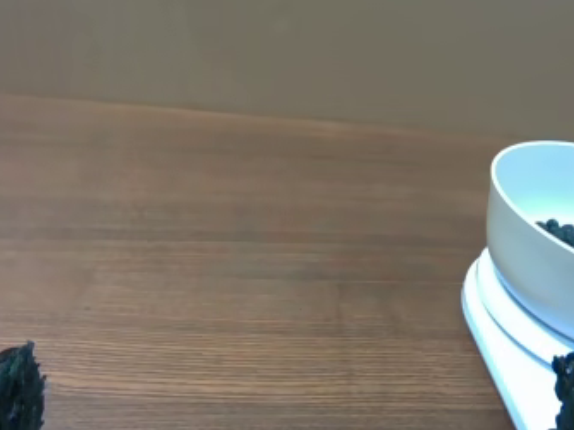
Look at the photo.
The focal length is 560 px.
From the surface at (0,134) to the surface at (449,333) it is 42 centimetres.
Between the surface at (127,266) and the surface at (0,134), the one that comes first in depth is the surface at (127,266).
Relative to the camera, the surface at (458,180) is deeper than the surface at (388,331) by 18 centimetres.
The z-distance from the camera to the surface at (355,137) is 59 centimetres.
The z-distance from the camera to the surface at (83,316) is 34 centimetres.
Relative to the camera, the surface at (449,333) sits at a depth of 36 centimetres.
